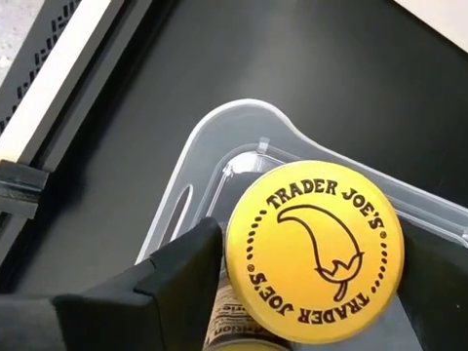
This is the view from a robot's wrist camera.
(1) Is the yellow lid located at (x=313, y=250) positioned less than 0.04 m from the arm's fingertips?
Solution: yes
